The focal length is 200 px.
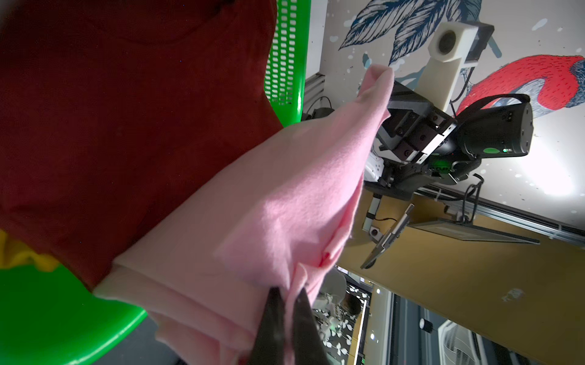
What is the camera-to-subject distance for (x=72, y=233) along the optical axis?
0.481 feet

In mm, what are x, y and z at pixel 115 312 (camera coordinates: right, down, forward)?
(-131, 94, 153)

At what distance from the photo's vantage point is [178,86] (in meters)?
0.194

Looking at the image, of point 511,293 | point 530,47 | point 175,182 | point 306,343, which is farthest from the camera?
point 511,293

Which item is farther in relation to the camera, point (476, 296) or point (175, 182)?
point (476, 296)

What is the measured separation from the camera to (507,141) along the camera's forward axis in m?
0.244

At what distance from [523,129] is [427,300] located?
1.086 m

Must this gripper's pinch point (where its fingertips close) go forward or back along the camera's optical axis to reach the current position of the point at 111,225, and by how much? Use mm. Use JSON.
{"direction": "forward", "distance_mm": 66}

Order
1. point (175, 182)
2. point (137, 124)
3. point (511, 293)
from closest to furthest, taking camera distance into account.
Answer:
point (137, 124)
point (175, 182)
point (511, 293)

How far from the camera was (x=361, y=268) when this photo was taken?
104.2 cm

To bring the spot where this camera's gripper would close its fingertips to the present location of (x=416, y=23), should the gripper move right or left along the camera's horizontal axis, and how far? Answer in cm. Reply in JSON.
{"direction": "right", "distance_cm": 34.1}

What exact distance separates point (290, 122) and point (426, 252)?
956 mm

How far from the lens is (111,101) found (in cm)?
14.9

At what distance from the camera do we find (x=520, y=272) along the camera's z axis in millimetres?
792

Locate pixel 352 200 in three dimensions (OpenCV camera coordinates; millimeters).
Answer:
(40, 13, 129)

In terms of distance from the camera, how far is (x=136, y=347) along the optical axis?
28.4cm

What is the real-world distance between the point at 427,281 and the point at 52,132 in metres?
1.280

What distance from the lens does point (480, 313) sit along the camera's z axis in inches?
36.27

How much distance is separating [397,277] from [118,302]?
1.194 m

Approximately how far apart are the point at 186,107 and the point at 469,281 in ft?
4.020

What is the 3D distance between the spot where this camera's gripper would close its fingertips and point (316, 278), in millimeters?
16

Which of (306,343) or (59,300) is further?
(59,300)

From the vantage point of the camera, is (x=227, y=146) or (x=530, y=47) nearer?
(x=227, y=146)

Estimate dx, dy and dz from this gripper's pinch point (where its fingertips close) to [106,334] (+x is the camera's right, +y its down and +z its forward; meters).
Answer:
(-0.132, 0.055, 0.052)

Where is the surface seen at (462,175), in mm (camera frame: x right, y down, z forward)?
(266, -5, 315)

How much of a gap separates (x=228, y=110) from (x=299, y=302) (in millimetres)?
229

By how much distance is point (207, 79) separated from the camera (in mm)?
220
